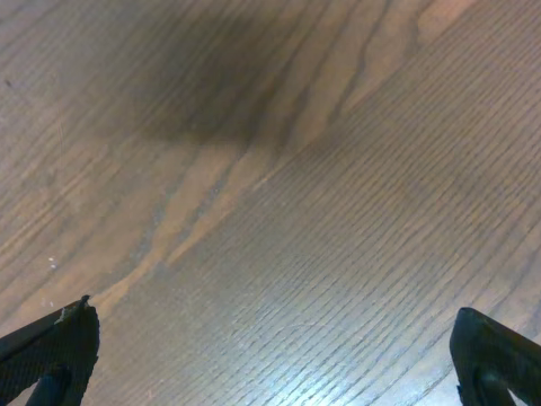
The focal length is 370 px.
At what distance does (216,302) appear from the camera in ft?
0.79

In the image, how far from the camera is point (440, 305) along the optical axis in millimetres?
228

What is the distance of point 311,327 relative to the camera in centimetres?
23.3

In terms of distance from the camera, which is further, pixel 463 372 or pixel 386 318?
pixel 386 318

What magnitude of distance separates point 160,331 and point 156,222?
0.07m

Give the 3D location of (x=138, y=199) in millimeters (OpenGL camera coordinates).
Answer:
(-90, 3, -248)

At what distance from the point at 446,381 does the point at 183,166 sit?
216 mm

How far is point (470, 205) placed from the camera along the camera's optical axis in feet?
0.75

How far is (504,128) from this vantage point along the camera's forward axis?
0.752ft

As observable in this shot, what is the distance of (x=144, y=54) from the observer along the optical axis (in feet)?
0.83

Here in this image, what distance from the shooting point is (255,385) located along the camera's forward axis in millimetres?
234

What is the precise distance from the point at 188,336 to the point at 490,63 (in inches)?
10.35

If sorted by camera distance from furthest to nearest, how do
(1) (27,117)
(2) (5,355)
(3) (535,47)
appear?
(1) (27,117), (3) (535,47), (2) (5,355)

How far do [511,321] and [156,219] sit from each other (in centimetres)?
23.5

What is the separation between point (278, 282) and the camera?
0.24 metres

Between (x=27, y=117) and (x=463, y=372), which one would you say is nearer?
(x=463, y=372)

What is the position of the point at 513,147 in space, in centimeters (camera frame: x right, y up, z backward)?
(15.3, 3.5, -22.8)

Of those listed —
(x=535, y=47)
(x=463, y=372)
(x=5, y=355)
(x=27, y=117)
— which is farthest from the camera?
(x=27, y=117)

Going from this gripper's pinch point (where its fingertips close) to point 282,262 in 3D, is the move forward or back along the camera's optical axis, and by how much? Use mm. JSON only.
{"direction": "forward", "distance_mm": 142}

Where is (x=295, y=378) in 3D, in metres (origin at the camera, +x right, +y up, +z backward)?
(0.016, -0.112, -0.232)

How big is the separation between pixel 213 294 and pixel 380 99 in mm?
167

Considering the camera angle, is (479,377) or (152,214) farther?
(152,214)

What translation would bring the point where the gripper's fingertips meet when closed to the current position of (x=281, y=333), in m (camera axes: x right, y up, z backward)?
(0.007, -0.049, -0.140)

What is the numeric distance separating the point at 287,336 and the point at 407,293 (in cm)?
8.0

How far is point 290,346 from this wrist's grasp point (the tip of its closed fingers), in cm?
15.1

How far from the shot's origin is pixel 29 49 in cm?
26.0

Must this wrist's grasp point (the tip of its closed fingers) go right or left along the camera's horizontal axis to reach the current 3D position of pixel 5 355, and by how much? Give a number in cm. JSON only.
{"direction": "left", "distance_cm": 4.9}
